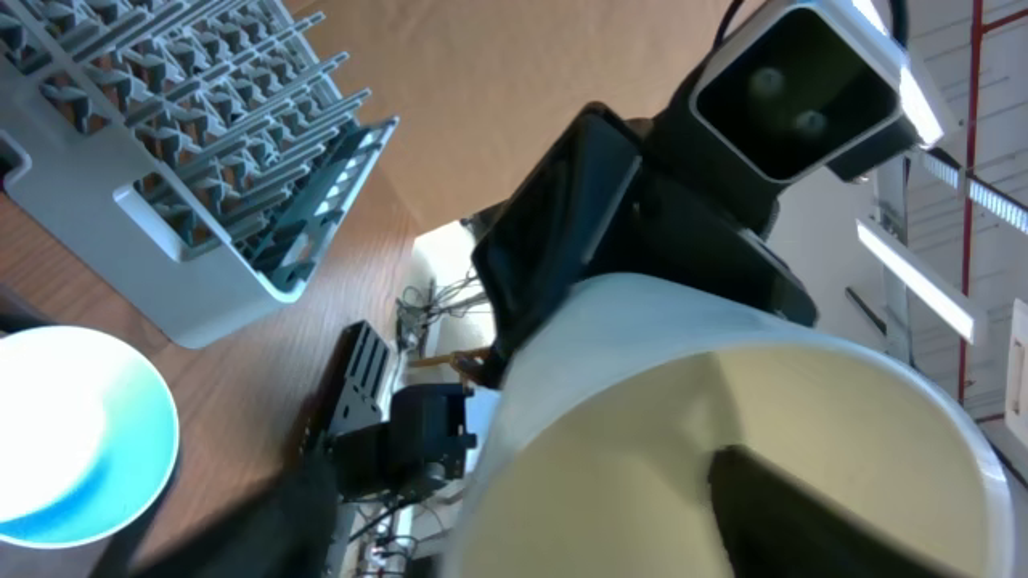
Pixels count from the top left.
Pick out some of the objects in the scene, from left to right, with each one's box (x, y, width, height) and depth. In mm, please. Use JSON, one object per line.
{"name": "blue bowl", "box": [0, 326, 180, 223], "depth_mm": 327}
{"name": "gray dish rack", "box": [0, 0, 398, 348], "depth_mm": 485}

